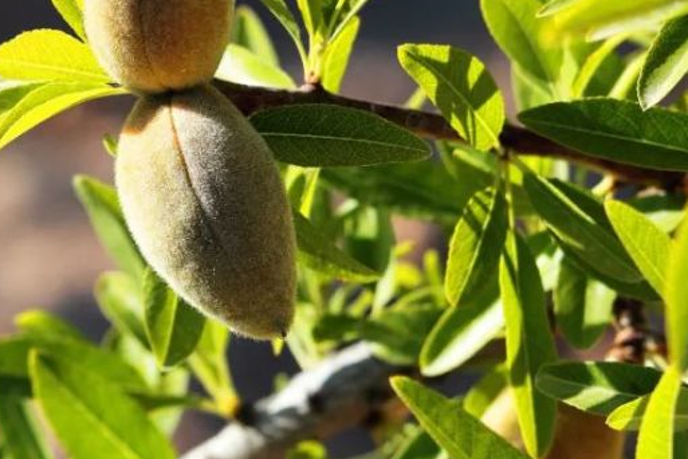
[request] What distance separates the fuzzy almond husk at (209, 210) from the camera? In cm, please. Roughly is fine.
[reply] ~31 cm.
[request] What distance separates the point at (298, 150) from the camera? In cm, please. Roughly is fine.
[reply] ~33 cm.
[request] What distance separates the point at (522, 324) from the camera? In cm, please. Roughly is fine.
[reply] ~36 cm.
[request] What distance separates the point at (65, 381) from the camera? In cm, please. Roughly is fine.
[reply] ~39 cm.
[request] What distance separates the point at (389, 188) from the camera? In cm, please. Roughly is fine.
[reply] ~39 cm.
